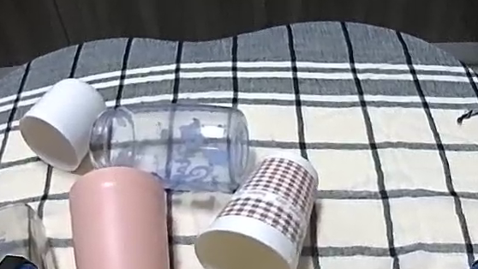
Is the bottle near 195,146's width under 0.2 m?
yep
Estimate the distance from the camera to the pink cup near 115,205. Reply in plain English.
It's 0.361 m away.
Give an estimate of the distance between the white cup near 57,128 and the bottle near 195,146. Reply in plain English.
roughly 0.126 m
